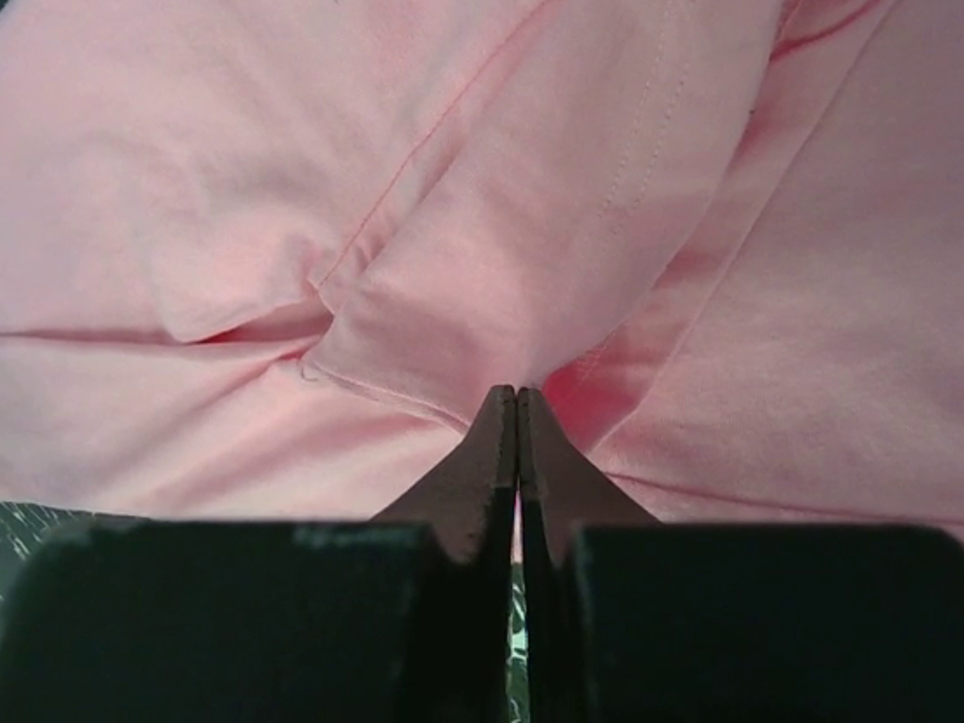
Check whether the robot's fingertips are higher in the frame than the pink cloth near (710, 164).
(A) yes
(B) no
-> (B)
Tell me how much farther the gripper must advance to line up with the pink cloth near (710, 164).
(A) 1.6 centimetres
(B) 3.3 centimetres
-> (B)
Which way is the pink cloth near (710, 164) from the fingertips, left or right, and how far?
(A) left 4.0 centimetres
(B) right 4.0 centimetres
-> (B)
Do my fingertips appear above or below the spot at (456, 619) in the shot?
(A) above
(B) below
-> (A)
